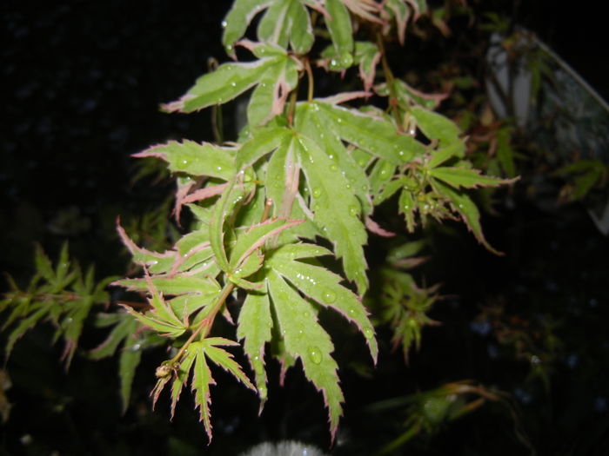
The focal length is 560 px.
The palmate leaf at (300, 320) is how far from the camera, in centimetres? No need to be exact. Return JSON.
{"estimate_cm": 16}
Between the green leaf at (307, 344) and the blurry green leaf at (436, 126), what's closest to the camera? Return JSON.
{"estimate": "green leaf"}
How far is the plant stem at (389, 82) from where the picture was taken, in centimetres? No need to be exact. Return JSON.
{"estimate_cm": 21}
Width of the blurry green leaf at (436, 126) greater than 2 cm? Return JSON.
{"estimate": false}
